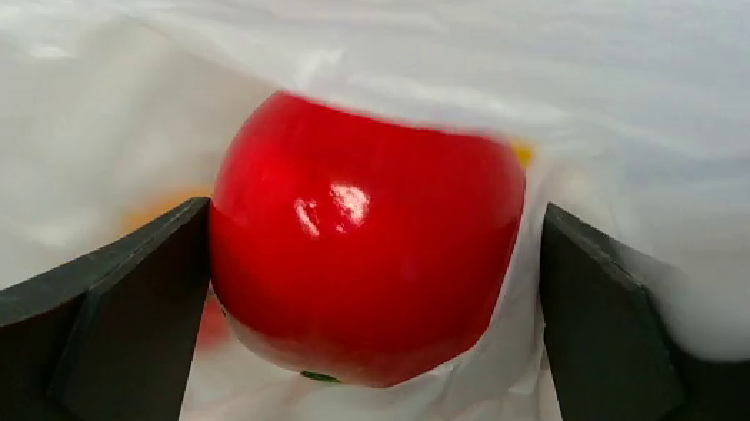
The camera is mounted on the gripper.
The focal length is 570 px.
- In photo terms, if a rope tied to the bag at (99,49) is pulled leftwards, does the bag at (99,49) move toward the centre or away from the centre?
A. toward the centre B. away from the centre
- B. away from the centre
- Would a gripper starting at the right edge of the image have less or more risk of hitting the bag at (99,49) than one at the left edge?
A. less B. more
- A. less
